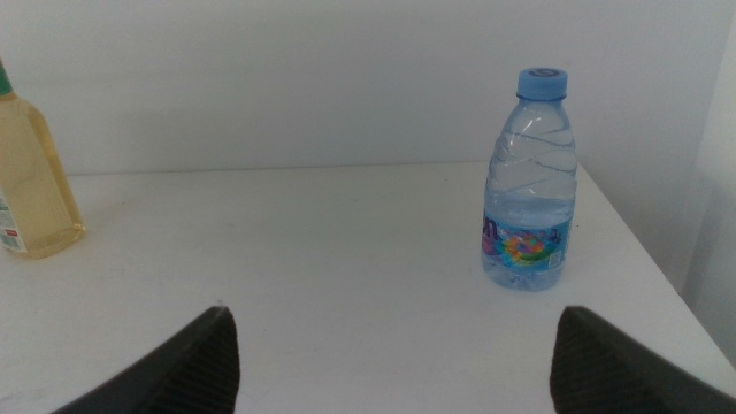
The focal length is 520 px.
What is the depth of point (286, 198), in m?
0.578
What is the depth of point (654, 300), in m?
0.399
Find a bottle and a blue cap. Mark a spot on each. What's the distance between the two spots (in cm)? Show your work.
Bottle: at (533, 166), depth ≈ 35.7 cm
Blue cap: at (543, 81), depth ≈ 33.1 cm
Offset across the image ≈ 5.2 cm
Depth offset = 35.7 - 33.1 = 2.6 cm
Total distance = sqrt(offset across the image^2 + depth offset^2) = sqrt(5.2^2 + 2.6^2) = 5.8 cm
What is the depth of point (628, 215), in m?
0.668
